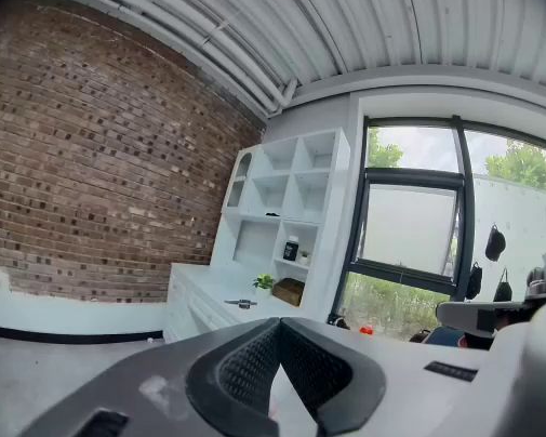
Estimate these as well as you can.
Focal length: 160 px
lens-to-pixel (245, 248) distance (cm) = 153.7
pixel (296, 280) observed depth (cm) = 100.4
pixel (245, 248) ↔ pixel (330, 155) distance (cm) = 109.9
